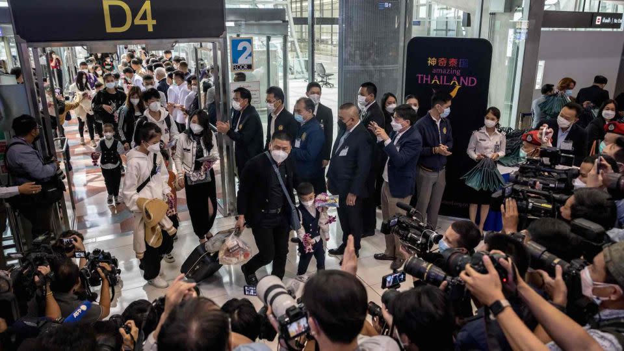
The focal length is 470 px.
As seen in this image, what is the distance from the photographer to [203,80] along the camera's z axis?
8.97 m

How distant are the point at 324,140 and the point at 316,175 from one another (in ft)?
1.49

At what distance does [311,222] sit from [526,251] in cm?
209

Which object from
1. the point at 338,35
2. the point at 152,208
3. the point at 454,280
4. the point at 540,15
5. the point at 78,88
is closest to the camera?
the point at 454,280

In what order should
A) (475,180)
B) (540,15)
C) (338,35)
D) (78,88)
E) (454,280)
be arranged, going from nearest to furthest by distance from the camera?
1. (454,280)
2. (475,180)
3. (338,35)
4. (540,15)
5. (78,88)

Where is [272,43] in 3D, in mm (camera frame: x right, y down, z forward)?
(-621, -2053, 7297)

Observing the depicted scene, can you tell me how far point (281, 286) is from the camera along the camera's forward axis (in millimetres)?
1993

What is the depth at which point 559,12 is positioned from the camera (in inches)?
325

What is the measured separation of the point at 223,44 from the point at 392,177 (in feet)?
7.92

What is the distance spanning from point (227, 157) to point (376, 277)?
2.47 metres

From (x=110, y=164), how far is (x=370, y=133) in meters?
3.27

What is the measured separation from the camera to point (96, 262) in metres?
3.15

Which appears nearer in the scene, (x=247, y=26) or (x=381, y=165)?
(x=381, y=165)

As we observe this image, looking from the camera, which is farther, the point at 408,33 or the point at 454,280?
the point at 408,33

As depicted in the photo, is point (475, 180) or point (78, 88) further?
point (78, 88)

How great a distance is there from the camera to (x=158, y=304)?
2.15 metres

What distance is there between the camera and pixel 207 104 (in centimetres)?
727

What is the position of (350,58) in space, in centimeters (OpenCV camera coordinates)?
(50, -153, 612)

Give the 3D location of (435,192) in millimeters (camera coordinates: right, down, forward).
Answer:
(1361, 190, 5195)

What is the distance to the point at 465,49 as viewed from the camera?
5406 millimetres

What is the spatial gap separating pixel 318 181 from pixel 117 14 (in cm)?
267

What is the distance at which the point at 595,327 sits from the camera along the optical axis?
188 cm

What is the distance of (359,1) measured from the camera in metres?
5.94
